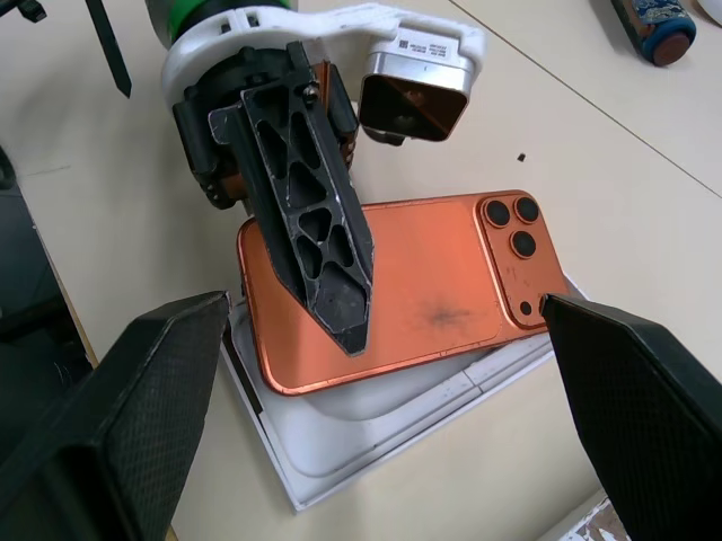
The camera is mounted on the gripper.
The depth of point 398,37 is 16 centimetres.
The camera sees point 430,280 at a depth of 20 centimetres.
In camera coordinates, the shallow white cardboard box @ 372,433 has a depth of 19 centimetres.
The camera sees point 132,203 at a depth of 25 centimetres.
